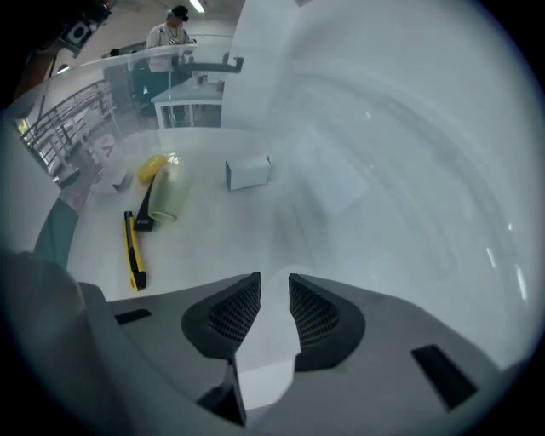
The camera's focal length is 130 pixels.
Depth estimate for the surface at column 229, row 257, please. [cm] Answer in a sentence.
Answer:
Its depth is about 20.7 cm.
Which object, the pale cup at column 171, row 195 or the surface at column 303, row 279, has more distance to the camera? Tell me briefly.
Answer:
The pale cup at column 171, row 195, by depth.
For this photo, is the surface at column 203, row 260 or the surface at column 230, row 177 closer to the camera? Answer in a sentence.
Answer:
The surface at column 203, row 260 is nearer the lens.
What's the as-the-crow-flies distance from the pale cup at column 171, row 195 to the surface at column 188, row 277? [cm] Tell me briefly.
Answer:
About 16.6 cm, straight-line.
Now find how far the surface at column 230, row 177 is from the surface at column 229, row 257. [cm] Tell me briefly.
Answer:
Straight line: 16.1 cm.
